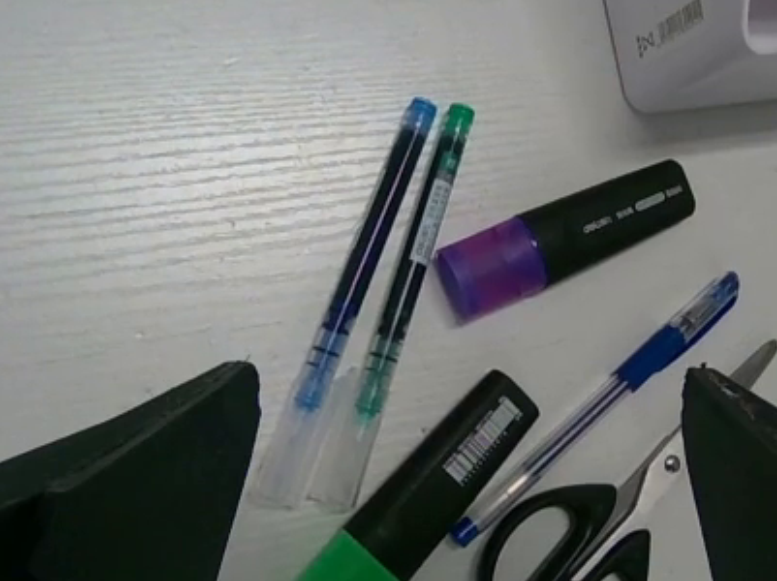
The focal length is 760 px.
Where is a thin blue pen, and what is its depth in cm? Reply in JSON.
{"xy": [281, 479], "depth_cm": 24.0}
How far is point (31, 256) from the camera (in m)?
0.219
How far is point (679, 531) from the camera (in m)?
0.290
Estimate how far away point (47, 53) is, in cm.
22.4
